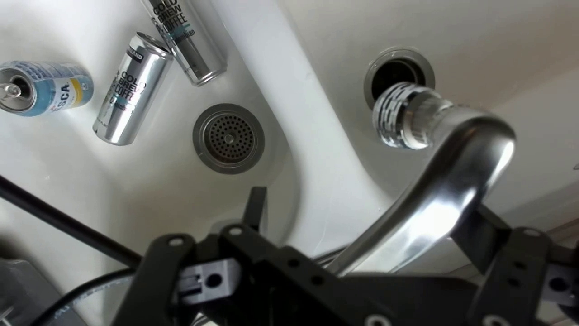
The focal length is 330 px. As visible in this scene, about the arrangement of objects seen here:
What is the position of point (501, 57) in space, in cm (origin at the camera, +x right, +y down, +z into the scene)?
(33.4, -17.0, 53.0)

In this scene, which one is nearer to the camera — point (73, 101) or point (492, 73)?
point (73, 101)

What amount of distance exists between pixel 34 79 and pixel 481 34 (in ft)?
2.038

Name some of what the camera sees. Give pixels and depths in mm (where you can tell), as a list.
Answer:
- dark drain [398, 74]: 551 mm
- black cable [68, 224]
- spout [407, 222]

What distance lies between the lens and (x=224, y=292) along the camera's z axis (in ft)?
0.377

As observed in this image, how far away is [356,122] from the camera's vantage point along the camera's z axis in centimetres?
56.6

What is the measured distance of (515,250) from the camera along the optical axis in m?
0.099

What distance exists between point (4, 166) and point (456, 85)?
25.18 inches

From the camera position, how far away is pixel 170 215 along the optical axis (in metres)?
0.559

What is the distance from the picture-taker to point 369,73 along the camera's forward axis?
0.546 meters

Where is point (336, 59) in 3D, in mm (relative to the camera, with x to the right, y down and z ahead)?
(71, -168, 534)

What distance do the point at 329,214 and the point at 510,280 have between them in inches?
9.91

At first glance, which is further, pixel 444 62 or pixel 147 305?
pixel 444 62

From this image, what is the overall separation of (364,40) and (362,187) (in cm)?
30.0

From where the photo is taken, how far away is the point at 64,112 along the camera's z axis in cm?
49.6

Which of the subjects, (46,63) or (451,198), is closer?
(451,198)

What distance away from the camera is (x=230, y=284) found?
0.117m

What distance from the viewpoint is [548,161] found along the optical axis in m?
0.361
